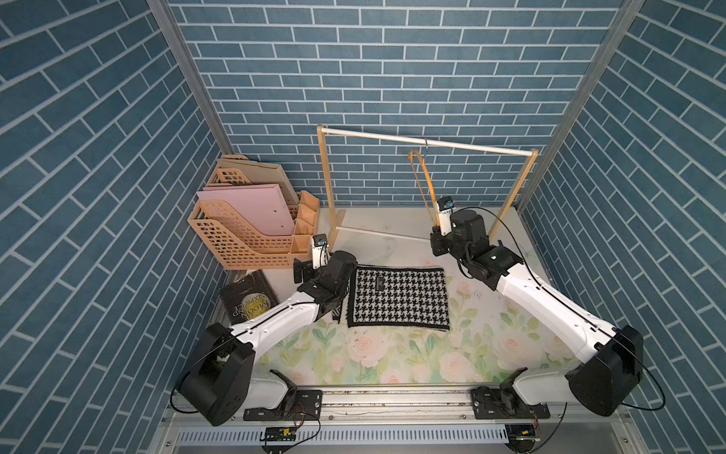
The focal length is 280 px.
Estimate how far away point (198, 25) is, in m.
0.75
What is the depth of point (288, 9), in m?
0.72
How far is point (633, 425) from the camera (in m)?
0.73
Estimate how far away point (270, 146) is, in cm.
104.1
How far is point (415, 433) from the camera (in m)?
0.72
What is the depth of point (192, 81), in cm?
83.5
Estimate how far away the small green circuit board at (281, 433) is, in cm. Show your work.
Edges: (266, 433), (296, 433)
Physical size ≈ 8.2 cm
Size in the image = 296 - 266 = 30 px
Depth = focal length * physical size / size in the image = 280 * 8.2 / 30 = 76.5 cm
